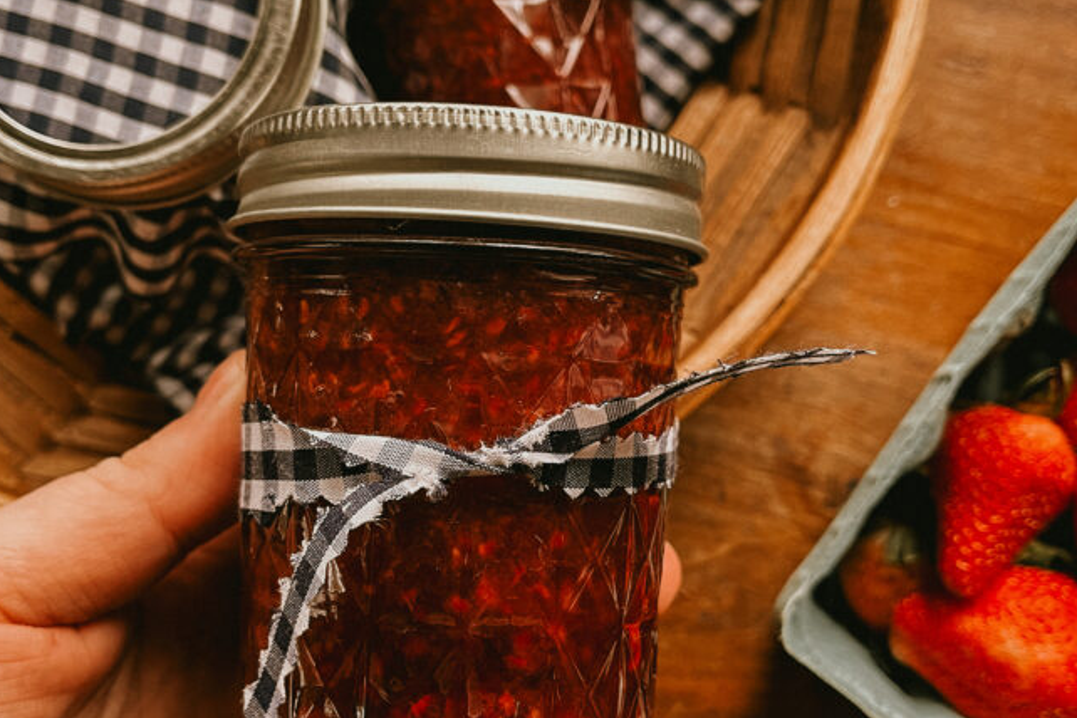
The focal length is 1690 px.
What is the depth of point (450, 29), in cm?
32.8
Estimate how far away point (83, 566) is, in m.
0.295
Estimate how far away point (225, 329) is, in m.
0.349
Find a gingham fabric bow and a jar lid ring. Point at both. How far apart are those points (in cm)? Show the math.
Gingham fabric bow: at (431, 467), depth: about 23.3 cm
Jar lid ring: at (223, 108), depth: about 30.0 cm
Gap in the image plane: about 7.3 cm
Depth gap = 30.0 - 23.3 = 6.7 cm
Distance = sqrt(gap in the image plane^2 + depth gap^2) = sqrt(7.3^2 + 6.7^2) = 9.9 cm
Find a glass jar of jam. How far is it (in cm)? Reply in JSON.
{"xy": [462, 359], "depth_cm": 24.0}
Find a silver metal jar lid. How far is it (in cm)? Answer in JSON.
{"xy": [473, 173], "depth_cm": 23.7}
